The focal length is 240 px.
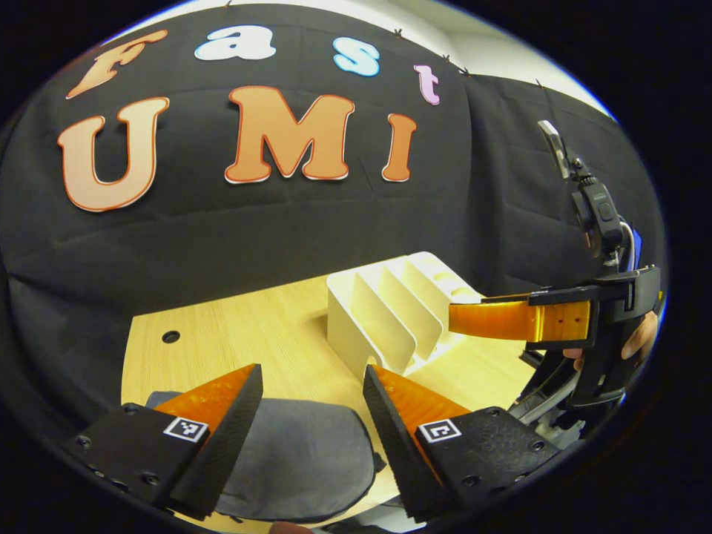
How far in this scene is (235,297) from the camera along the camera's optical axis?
0.70 metres

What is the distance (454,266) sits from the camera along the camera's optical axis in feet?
4.44

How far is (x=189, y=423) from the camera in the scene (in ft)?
0.17

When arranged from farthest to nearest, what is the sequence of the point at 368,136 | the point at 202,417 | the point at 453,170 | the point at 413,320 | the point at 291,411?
the point at 453,170 → the point at 368,136 → the point at 413,320 → the point at 291,411 → the point at 202,417

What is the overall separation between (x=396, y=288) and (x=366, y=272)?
86 millimetres

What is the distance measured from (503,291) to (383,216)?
96.4 centimetres

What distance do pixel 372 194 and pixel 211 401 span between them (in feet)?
2.79

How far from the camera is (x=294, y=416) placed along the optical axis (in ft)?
1.04

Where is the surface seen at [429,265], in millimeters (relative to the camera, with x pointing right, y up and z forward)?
(203, 7, 628)

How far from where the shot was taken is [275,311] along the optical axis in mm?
667

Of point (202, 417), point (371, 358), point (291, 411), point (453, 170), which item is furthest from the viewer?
point (453, 170)

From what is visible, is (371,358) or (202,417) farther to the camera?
(371,358)

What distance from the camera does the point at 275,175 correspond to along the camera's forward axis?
0.59 metres

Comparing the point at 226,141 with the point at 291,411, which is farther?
the point at 226,141

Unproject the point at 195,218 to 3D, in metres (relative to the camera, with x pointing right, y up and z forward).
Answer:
(-0.419, 0.154, 0.513)

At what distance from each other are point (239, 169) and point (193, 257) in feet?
1.04

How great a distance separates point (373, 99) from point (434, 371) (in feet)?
3.08

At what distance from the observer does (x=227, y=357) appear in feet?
1.53

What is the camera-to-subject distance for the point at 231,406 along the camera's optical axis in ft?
0.25

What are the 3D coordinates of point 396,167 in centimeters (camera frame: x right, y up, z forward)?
(17.0, 42.7, 83.4)

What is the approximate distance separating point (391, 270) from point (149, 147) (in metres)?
0.72

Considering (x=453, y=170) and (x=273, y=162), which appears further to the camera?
(x=453, y=170)

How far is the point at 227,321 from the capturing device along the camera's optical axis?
58.7cm
